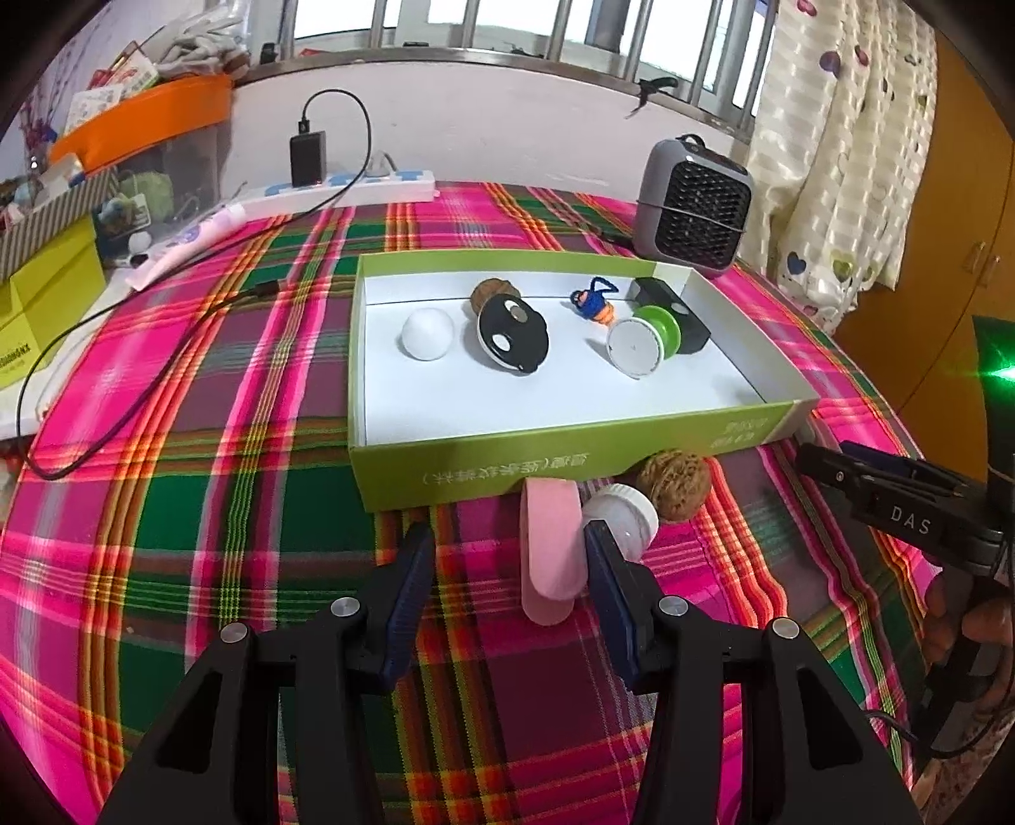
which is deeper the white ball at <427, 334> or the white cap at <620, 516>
My answer is the white ball.
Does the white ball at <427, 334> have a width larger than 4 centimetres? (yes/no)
No.
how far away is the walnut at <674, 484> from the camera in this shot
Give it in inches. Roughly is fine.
It's roughly 5 inches from the lens.
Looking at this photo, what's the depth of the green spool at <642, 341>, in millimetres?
189 millimetres from the camera.
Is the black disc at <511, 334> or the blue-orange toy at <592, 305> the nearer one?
The black disc, I think.
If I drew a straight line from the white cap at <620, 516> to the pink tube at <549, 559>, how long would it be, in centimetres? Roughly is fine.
My estimate is 3 centimetres.
